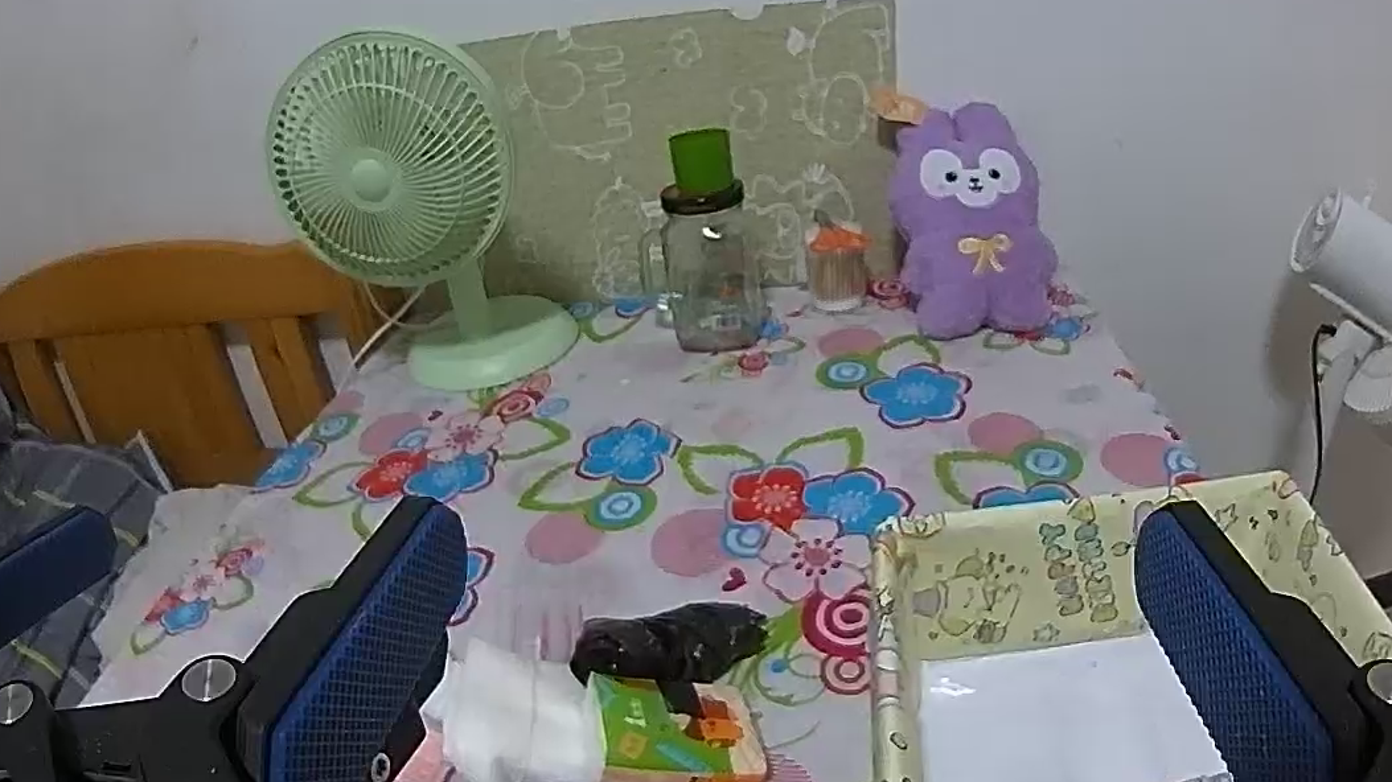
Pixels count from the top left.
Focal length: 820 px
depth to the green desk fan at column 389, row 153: 55.5 cm
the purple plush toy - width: 12.3 cm
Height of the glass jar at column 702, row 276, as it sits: 13.1 cm
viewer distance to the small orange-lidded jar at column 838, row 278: 75.2 cm
